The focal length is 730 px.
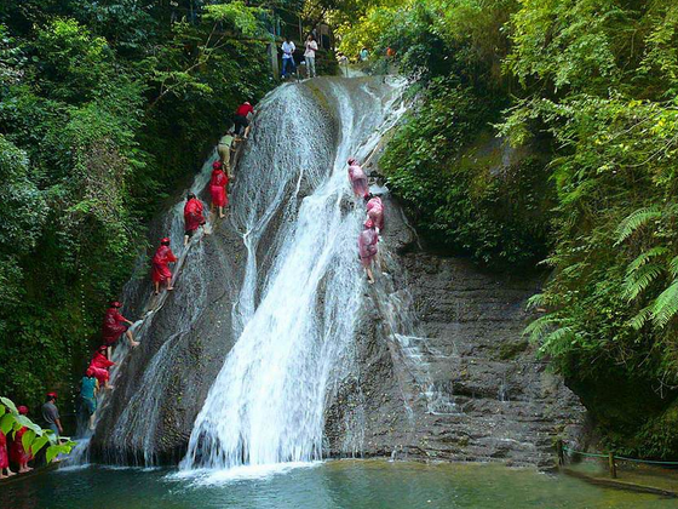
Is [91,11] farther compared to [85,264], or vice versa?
[91,11]

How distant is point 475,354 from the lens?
48.2ft

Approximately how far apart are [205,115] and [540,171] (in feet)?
35.9

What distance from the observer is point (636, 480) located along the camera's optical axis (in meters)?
9.98

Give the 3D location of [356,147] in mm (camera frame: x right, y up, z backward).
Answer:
(514, 3141, -21333)

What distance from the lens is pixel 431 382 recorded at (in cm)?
1373

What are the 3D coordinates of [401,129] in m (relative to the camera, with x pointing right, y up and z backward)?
(1.62, 3.25, -18.89)

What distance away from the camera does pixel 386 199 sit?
18.1m

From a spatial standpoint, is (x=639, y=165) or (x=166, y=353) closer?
(x=639, y=165)

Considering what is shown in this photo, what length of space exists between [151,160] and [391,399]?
10306 millimetres

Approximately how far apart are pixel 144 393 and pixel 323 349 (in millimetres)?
3780

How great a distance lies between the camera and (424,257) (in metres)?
17.1

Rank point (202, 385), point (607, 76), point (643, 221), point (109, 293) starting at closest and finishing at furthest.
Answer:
point (643, 221) → point (607, 76) → point (202, 385) → point (109, 293)

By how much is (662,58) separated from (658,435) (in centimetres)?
559

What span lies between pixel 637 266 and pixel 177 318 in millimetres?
10288

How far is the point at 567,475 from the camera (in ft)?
35.4

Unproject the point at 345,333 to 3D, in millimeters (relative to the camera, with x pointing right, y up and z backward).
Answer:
(136, -1626, -14924)

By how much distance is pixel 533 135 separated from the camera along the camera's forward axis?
1527cm

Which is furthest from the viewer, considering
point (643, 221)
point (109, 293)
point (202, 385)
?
point (109, 293)

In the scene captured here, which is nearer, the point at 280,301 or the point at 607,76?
the point at 607,76

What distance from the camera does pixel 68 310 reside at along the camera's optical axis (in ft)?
52.6

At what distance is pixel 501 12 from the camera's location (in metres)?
16.6

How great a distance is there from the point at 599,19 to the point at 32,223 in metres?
10.6
